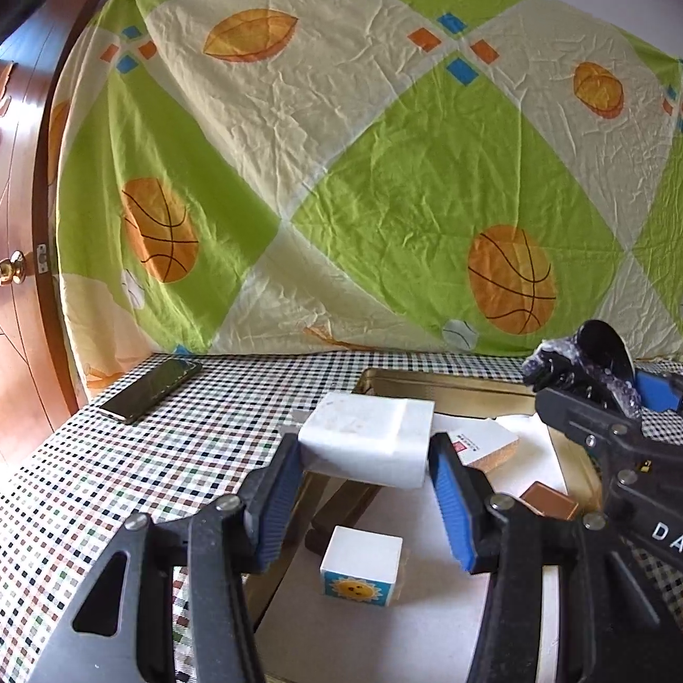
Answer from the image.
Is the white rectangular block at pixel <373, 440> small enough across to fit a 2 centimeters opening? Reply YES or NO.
NO
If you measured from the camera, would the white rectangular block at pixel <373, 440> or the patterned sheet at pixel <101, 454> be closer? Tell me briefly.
I'd say the white rectangular block.
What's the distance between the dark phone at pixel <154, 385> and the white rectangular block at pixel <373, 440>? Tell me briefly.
Around 38.1 centimeters.
